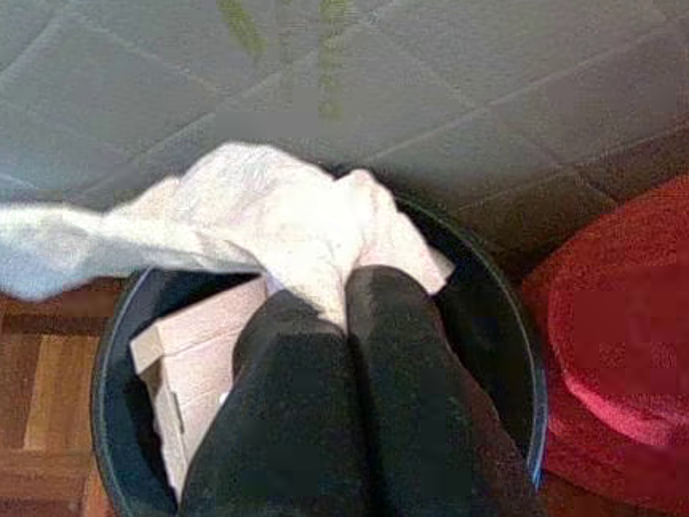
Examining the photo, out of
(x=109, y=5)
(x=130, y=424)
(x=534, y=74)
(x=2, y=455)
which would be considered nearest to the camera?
(x=109, y=5)

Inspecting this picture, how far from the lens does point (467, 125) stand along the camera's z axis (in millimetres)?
413

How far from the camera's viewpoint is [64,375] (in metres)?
0.731

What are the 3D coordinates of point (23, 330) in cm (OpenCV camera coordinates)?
(-38.0, 8.5, 74.6)

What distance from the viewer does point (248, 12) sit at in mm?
306

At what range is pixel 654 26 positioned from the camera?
1.056 feet

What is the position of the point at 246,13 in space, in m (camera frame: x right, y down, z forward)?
(-0.047, -0.117, 0.307)

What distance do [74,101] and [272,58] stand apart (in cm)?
13.3

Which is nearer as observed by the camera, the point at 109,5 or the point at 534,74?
the point at 109,5

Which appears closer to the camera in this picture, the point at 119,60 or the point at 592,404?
the point at 119,60

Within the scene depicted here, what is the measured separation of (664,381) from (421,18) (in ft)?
0.759

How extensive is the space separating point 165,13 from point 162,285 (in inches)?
9.19

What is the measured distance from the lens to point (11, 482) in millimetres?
693

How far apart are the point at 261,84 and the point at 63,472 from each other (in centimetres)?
54.0

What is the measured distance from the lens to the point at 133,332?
1.531 feet

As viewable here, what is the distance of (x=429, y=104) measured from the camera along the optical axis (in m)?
0.389

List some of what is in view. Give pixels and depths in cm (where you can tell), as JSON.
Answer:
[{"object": "round black bin", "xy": [510, 348], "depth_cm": 47.0}, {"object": "crumpled white tissue", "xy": [175, 226]}, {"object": "cardboard box", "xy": [191, 364], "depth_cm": 51.4}]

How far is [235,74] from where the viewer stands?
14.02 inches
